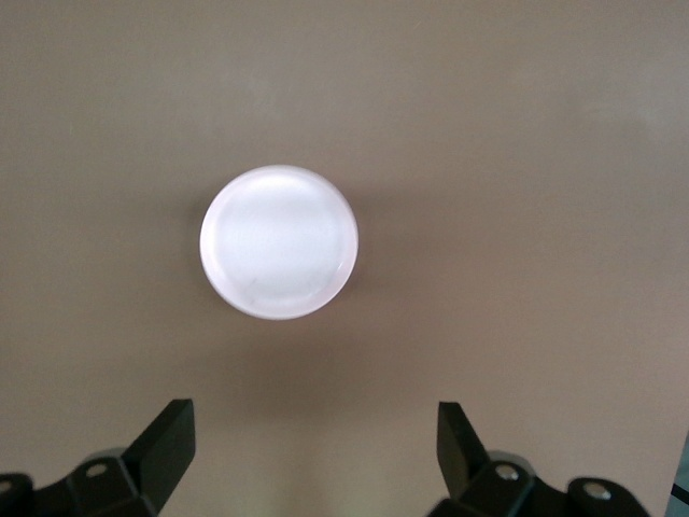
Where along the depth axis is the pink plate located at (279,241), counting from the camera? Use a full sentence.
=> Judging by eye, the pink plate located at (279,241) is 50.6 centimeters from the camera.
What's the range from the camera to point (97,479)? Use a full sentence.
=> The distance from the camera to point (97,479) is 10.1 centimeters.
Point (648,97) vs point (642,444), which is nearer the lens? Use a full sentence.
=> Of point (648,97) and point (642,444), nearest the camera position is point (648,97).
